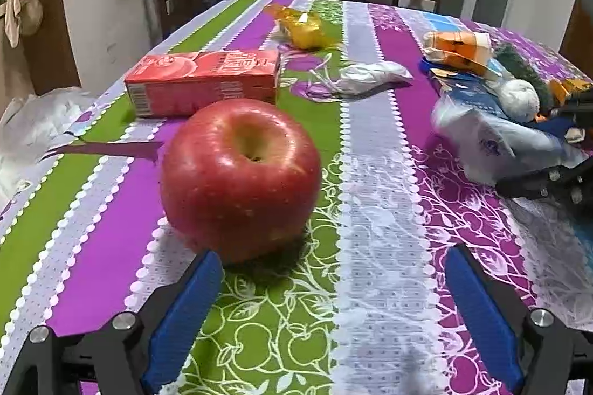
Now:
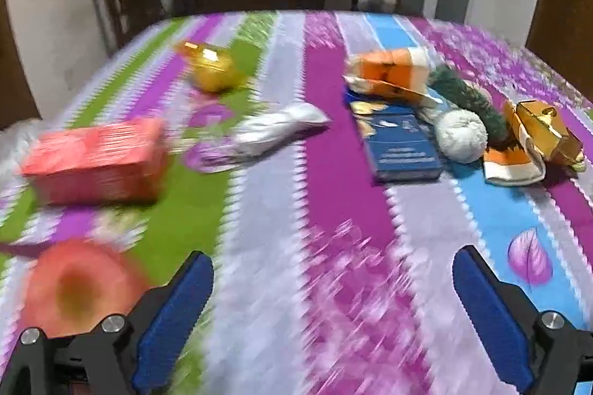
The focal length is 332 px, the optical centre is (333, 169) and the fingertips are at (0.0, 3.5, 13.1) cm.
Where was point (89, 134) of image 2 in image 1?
[199, 57]
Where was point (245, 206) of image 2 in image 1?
[353, 127]
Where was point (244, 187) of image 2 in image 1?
[349, 115]
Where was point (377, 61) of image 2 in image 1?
[448, 39]
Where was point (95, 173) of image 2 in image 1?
[215, 84]
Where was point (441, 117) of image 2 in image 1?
[502, 86]
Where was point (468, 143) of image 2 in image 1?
[527, 102]
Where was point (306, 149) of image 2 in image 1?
[396, 96]
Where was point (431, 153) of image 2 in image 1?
[497, 109]
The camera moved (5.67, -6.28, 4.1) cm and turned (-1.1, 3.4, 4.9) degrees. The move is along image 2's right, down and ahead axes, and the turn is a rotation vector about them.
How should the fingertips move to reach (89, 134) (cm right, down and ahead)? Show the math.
In image 1: (199, 57)
Lens distortion: too large to triangulate
Estimated depth ≈ 20.6 cm
Right of the camera ≈ -19.0 cm
Down from the camera ≈ -2.7 cm
Offset = (right, down, depth) − fingertips = (-19.0, -2.7, 20.6) − (0.0, 3.5, 13.1) = (-19.0, -6.2, 7.5) cm
Between the fingers? no
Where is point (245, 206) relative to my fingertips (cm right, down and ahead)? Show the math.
In image 1: (353, 127)
Lens distortion: small
Without the rotation = (353, 127) rotated by (1.1, -3.4, -4.9) degrees = (329, 120)
Disparity in y = 120 − 206 = -86 px
Pixels from centre = 120 − 169 = -49 px
Depth = (focal length × move down − pixels from centre × move ahead) ÷ disparity = (332 × (-6.28) − (-49) × 4.1) ÷ (-86) = (-2084.96 − (-200.9)) ÷ (-86) = -1884.06 ÷ (-86) = 21.9 cm
Right of the camera ≈ -6.0 cm
Down from the camera ≈ 2.6 cm
Offset = (right, down, depth) − fingertips = (-6.0, 2.6, 21.9) − (0.0, 3.5, 13.1) = (-6.0, -0.9, 8.8) cm
Between the fingers? no
